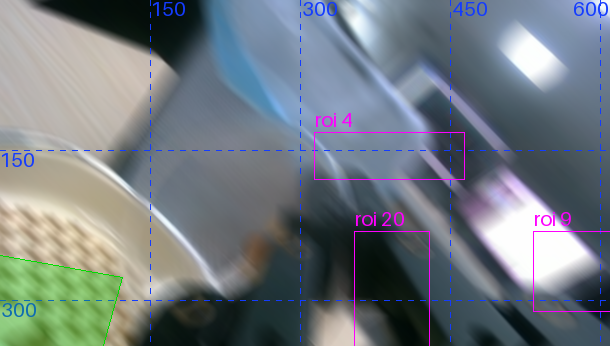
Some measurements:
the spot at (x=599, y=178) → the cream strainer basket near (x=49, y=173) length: 12.9 ft
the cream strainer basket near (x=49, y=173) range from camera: 0.5 ft
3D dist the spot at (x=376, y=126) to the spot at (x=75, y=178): 0.6 ft
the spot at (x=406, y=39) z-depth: 12.0 ft
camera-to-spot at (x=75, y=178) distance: 0.5 ft
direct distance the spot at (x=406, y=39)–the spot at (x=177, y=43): 10.4 ft
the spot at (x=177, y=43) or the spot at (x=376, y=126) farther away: the spot at (x=177, y=43)
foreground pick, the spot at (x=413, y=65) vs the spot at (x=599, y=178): the spot at (x=599, y=178)
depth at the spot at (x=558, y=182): 10.2 ft
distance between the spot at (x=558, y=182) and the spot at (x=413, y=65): 6.3 ft
